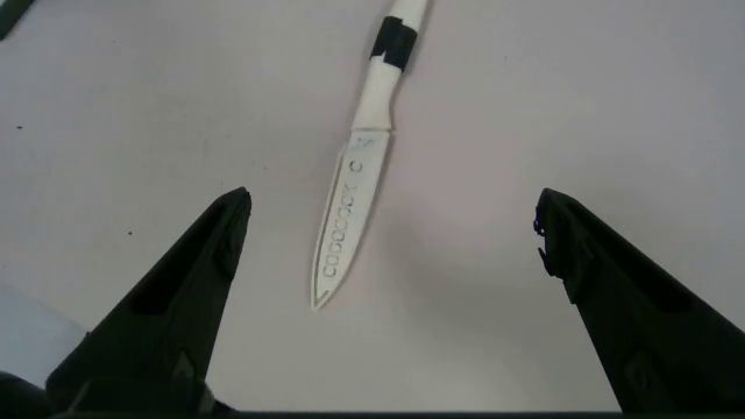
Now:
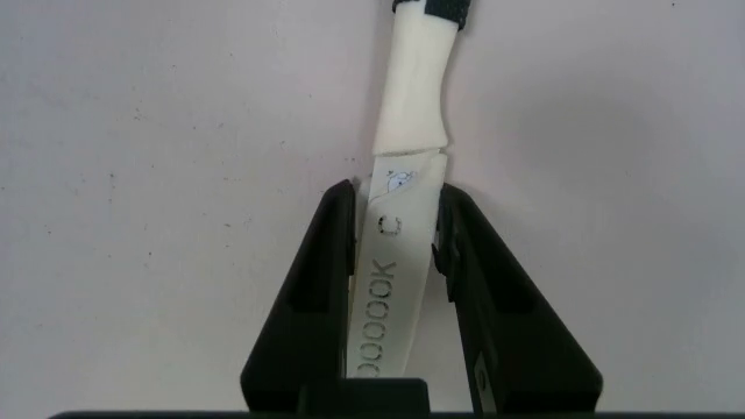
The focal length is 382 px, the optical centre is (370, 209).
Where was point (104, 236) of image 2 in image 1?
[222, 185]
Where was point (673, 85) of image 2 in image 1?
[502, 121]
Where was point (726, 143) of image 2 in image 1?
[533, 149]
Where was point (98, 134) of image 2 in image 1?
[228, 135]
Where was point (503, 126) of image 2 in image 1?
[420, 137]
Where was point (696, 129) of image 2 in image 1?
[517, 142]
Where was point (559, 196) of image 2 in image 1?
[449, 172]
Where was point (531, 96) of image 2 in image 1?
[433, 124]
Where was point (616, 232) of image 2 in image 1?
[481, 192]
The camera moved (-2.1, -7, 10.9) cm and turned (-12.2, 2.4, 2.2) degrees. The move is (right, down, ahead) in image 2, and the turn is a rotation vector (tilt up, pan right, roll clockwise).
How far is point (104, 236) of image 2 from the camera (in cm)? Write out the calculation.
In image 1: (222, 185)
Lens distortion: small
With the camera's turn undone = (222, 185) rotated by (12.2, -2.4, -2.2) degrees = (195, 106)
Shift in y = 106 − 236 = -130 px
Pixels from centre = 106 − 209 = -103 px
Depth = (focal length × move down − pixels from centre × move ahead) / shift = (382 × (-7) − (-103) × 10.9) / (-130) = (-2674 − (-1122.7)) / (-130) = -1551.3 / (-130) = 11.9 cm
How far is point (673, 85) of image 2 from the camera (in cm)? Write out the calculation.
In image 1: (502, 121)
Lens distortion: small
With the camera's turn undone = (502, 121) rotated by (12.2, -2.4, -2.2) degrees = (488, 26)
Shift in x = 488 − 673 = -185 px
Pixels from centre = 488 − 370 = 118 px
Depth = (focal length × move right − pixels from centre × move ahead) / shift = (382 × (-2.1) − 118 × 10.9) / (-185) = (-802.2 − 1286.2) / (-185) = -2088.4 / (-185) = 11.3 cm
